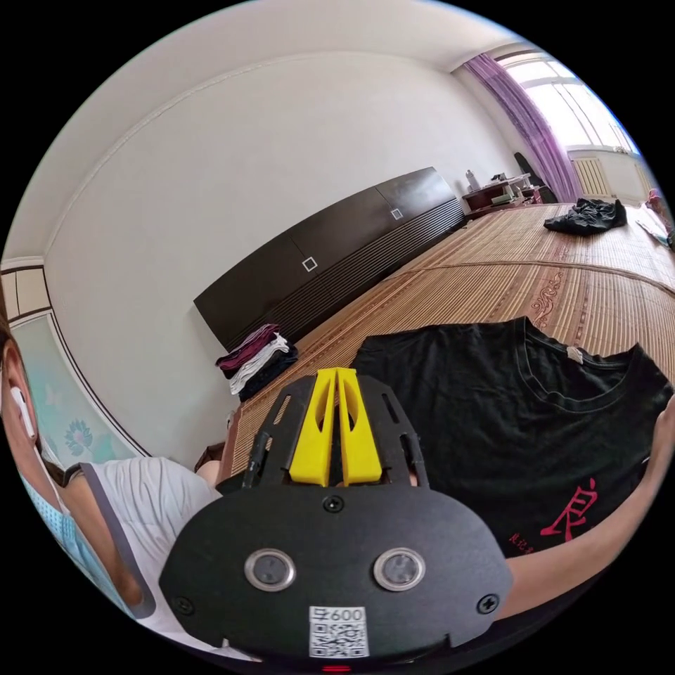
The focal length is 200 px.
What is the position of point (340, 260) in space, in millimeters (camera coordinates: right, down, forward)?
(28, -613, 1363)

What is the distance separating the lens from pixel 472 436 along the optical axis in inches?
9.16

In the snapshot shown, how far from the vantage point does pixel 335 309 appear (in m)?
1.42

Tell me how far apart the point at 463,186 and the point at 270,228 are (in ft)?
7.14

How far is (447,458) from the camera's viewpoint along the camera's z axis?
23.2 cm

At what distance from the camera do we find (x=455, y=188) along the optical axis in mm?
1531

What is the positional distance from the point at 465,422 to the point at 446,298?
461mm

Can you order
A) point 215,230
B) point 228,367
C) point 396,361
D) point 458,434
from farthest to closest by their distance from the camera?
point 215,230
point 228,367
point 396,361
point 458,434

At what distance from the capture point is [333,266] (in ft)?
4.47

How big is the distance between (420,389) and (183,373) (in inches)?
69.26

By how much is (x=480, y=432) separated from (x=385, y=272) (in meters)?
1.40

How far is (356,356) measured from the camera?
63.6 cm

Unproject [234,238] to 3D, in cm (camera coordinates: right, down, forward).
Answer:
(-75.0, -78.3, 122.8)

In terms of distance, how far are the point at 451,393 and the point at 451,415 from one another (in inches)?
1.88

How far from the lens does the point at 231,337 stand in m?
1.32

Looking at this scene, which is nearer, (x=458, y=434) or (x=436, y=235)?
(x=458, y=434)

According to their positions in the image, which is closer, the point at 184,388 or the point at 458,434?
the point at 458,434

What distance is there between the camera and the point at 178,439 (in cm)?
147.2

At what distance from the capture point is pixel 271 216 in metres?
1.24

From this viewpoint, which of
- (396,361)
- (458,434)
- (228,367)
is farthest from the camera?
(228,367)

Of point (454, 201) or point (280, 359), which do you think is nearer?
point (280, 359)

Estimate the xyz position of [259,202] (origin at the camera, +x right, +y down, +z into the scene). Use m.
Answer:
(-0.579, -1.061, 1.195)

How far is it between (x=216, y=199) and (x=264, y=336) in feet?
4.00
